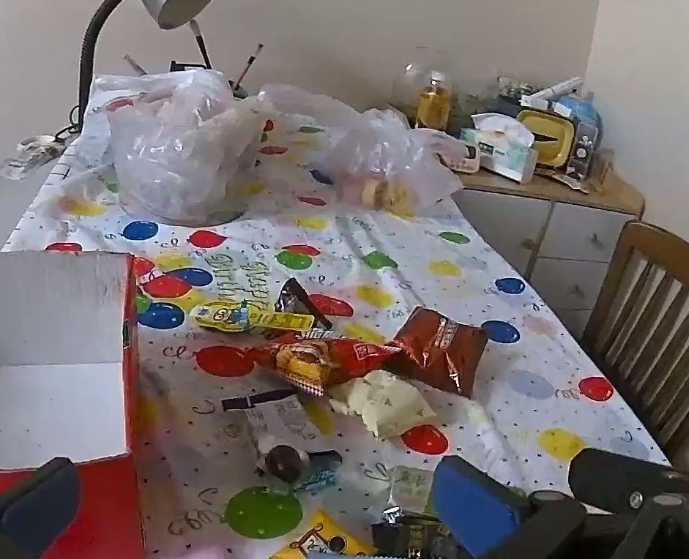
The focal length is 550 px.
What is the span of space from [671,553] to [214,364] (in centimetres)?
43.0

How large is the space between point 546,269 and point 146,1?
97.8cm

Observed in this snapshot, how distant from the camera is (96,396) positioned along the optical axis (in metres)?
0.399

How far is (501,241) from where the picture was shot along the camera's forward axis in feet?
3.681

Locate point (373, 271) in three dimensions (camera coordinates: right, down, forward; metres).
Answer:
(0.035, -0.011, 0.680)

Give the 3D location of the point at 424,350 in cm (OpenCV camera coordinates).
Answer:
(7.3, 6.3, 49.2)

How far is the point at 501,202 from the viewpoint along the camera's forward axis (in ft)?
3.534

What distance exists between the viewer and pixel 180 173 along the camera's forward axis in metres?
0.662

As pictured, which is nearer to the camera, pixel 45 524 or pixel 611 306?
pixel 45 524

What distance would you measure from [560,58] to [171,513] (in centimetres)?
142.5

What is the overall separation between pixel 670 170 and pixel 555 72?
16.07 inches

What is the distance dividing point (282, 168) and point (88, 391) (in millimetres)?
602

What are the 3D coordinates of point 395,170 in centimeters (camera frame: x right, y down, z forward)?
(7.9, -16.6, 82.8)

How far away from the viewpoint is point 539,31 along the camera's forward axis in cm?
125.9

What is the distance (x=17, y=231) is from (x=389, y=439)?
0.523 m

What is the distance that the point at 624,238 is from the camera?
1182 mm

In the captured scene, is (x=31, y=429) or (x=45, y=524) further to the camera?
(x=31, y=429)

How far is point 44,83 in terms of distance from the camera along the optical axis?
990 mm

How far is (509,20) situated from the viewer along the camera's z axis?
1224mm

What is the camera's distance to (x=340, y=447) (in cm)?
41.1

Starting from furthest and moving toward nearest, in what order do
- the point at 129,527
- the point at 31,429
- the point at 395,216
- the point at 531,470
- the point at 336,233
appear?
the point at 395,216
the point at 336,233
the point at 531,470
the point at 31,429
the point at 129,527

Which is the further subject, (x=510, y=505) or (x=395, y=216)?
(x=395, y=216)

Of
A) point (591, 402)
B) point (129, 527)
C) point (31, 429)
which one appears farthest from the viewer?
point (591, 402)
